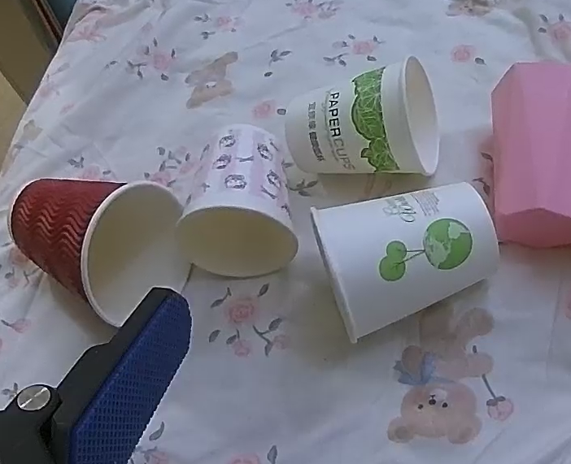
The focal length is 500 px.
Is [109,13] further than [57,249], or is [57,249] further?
[109,13]

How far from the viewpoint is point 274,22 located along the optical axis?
439mm

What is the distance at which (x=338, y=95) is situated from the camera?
0.28 metres

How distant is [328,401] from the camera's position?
9.87 inches

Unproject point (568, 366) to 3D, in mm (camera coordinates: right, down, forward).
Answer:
(136, 73, 216)

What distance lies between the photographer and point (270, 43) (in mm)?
425

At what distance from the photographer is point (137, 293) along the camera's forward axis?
12.30 inches

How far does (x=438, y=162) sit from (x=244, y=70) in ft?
0.64

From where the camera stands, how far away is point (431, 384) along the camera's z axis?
0.24m

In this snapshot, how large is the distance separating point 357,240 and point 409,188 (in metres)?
0.10

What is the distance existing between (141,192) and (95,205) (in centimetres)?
3.1

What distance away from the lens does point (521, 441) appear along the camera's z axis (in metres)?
0.20

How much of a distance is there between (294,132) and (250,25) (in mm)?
201

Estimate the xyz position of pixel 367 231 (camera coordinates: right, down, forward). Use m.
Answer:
(0.037, 0.000, 0.224)

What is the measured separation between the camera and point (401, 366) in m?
0.25

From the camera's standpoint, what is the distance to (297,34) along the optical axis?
0.42 meters

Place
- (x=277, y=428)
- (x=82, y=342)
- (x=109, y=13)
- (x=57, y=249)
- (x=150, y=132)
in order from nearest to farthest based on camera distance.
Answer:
(x=277, y=428) → (x=57, y=249) → (x=82, y=342) → (x=150, y=132) → (x=109, y=13)

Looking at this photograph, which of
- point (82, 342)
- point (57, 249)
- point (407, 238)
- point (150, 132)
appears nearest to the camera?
point (407, 238)

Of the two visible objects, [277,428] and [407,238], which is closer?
[407,238]

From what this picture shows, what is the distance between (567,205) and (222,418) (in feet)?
0.70

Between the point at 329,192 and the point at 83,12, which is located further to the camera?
the point at 83,12

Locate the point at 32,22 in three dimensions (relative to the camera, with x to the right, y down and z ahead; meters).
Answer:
(-0.372, -0.268, 0.595)

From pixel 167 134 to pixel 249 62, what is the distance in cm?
9.5
